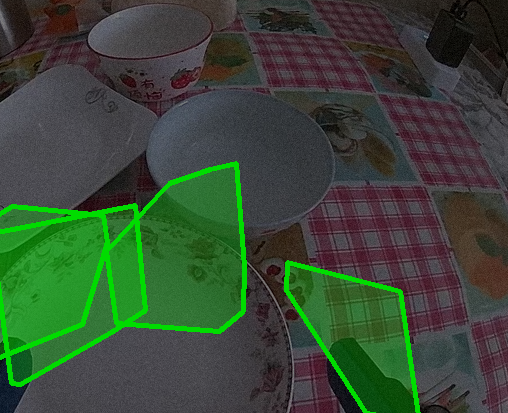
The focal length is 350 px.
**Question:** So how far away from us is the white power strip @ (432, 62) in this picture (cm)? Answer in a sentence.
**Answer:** The estimated depth of the white power strip @ (432, 62) from the camera is 38.6cm.

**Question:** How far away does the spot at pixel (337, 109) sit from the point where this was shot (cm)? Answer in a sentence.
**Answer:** The distance from the camera to the spot at pixel (337, 109) comes out to 33.0cm.

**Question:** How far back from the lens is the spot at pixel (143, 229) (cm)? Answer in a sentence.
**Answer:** Seen from the camera, the spot at pixel (143, 229) lies at a depth of 20.3cm.

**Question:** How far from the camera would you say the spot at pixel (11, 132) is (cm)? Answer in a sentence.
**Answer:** The scene depth at the spot at pixel (11, 132) is 25.9cm.

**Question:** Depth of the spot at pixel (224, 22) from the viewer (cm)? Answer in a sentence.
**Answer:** The distance from the camera to the spot at pixel (224, 22) is 38.1cm.

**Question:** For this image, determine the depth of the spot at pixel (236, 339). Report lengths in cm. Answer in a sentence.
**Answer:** In camera coordinates, the spot at pixel (236, 339) has a depth of 18.8cm.

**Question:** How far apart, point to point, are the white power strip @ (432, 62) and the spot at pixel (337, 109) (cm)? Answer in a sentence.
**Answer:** Measured point to point, the white power strip @ (432, 62) and the spot at pixel (337, 109) are 18.8cm apart.

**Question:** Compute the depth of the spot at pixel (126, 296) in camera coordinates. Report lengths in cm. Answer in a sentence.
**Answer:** The estimated depth of the spot at pixel (126, 296) from the camera is 19.5cm.

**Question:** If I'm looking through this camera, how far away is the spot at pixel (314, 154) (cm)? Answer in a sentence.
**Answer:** In this image, the depth of the spot at pixel (314, 154) is roughly 22.5cm.

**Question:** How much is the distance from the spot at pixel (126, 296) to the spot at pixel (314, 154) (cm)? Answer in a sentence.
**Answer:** The direct distance between the spot at pixel (126, 296) and the spot at pixel (314, 154) works out to 14.9cm.

